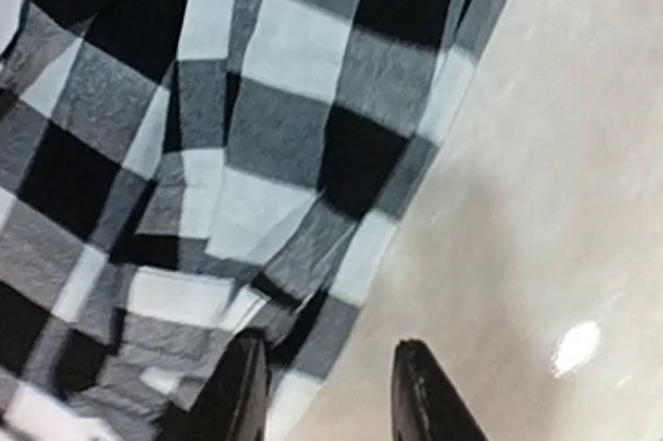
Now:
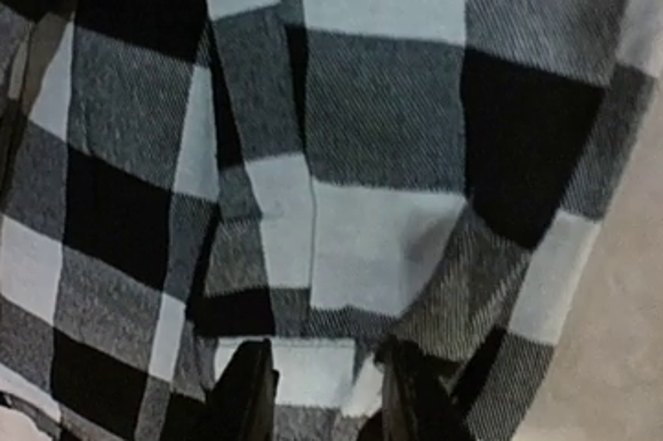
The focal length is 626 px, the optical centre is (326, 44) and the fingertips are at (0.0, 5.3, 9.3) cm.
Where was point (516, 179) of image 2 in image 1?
[351, 184]
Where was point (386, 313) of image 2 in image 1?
[257, 261]
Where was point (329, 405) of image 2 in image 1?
[208, 325]
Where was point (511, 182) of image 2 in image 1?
[347, 186]
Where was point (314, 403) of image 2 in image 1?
[196, 323]
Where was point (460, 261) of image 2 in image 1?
[309, 229]
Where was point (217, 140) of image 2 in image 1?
[165, 135]
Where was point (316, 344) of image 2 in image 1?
[206, 280]
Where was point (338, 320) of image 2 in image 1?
[224, 264]
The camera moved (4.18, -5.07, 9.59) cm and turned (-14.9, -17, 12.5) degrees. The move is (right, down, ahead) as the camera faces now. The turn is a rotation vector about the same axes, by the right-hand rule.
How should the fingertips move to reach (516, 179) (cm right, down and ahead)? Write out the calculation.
Same point in image 1: (351, 184)
Lens distortion: small
Corrected for the turn = (351, 184) rotated by (14.9, 17, -12.5) degrees = (555, -8)
Parallax in y = -8 - 179 = -187 px
Pixels from centre = -8 - 44 = -52 px
Depth = (focal length · move down - pixels from centre · move ahead) / parallax = (626 · (-5.07) - (-52) · 9.59) / (-187) = (-3173.82 - (-498.68)) / (-187) = -2675.14 / (-187) = 14.3 cm
Right of the camera ≈ 4.6 cm
Down from the camera ≈ 3.2 cm
Offset = (right, down, depth) - fingertips = (4.6, 3.2, 14.3) - (0.0, 5.3, 9.3) = (4.6, -2.1, 5.0) cm
Would closing now pinch that exact spot? no
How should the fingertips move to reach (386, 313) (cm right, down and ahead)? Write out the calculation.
Same point in image 1: (257, 261)
Lens distortion: noticeable, but triangulation still works here
Corrected for the turn = (257, 261) rotated by (14.9, 17, -12.5) degrees = (473, 82)
Parallax in y = 82 - 313 = -231 px
Pixels from centre = 82 - 44 = 38 px
Depth = (focal length · move down - pixels from centre · move ahead) / parallax = (626 · (-5.07) - 38 · 9.59) / (-231) = (-3173.82 - 364.42) / (-231) = -3538.24 / (-231) = 15.3 cm
Right of the camera ≈ 1.6 cm
Down from the camera ≈ 7.0 cm
Offset = (right, down, depth) - fingertips = (1.6, 7.0, 15.3) - (0.0, 5.3, 9.3) = (1.6, 1.7, 6.0) cm
Would closing now pinch that exact spot? no
